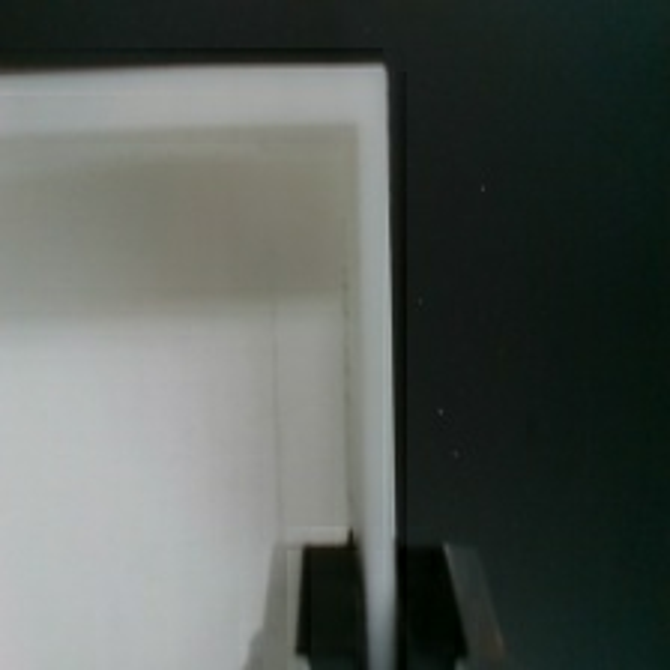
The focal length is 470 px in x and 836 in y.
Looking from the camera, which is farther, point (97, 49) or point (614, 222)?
point (614, 222)

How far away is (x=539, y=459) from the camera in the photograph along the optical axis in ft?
0.740

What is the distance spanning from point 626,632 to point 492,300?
124 millimetres

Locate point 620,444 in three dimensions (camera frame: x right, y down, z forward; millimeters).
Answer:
(140, 32, 236)

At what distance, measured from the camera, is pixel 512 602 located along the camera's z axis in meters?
0.225

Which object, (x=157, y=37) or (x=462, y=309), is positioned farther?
(x=462, y=309)

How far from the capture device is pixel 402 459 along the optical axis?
0.210 metres

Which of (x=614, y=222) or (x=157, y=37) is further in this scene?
(x=614, y=222)

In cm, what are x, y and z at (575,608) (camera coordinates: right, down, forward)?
(11.6, 7.7, 23.4)

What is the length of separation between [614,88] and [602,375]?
0.255 ft

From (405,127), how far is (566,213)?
0.273 ft

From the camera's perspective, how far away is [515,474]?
223mm

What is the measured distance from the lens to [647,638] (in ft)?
0.803

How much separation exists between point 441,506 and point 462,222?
0.073 metres

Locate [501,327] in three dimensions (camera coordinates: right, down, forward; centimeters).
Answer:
(7.4, -0.1, 21.8)

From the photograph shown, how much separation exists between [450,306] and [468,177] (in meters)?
0.033

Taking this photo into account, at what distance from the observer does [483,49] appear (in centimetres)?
21.0

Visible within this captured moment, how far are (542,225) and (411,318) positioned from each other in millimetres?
69

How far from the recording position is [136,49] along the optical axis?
17.8cm

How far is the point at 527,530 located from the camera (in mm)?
226

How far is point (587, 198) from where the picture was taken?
0.740 ft
